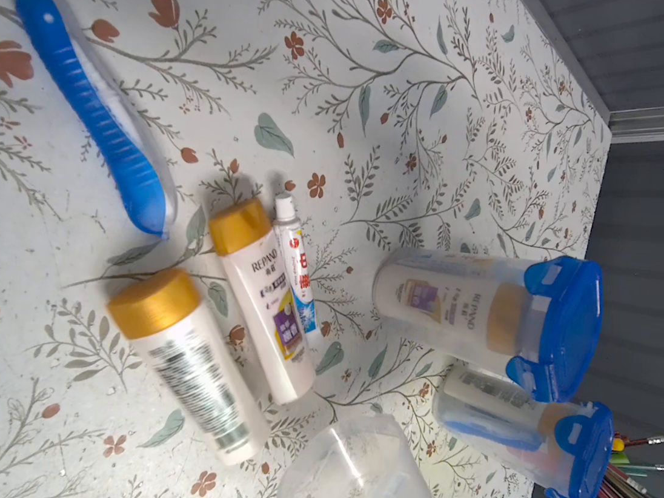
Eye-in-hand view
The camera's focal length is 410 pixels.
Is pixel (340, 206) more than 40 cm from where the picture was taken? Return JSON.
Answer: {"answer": false}
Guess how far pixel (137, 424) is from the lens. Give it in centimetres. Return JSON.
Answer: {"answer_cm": 22}
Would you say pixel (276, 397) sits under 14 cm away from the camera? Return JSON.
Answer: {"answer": false}
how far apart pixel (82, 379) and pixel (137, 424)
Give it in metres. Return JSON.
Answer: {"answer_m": 0.04}
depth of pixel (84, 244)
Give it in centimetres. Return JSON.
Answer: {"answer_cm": 19}
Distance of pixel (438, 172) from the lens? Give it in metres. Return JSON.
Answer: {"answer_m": 0.38}
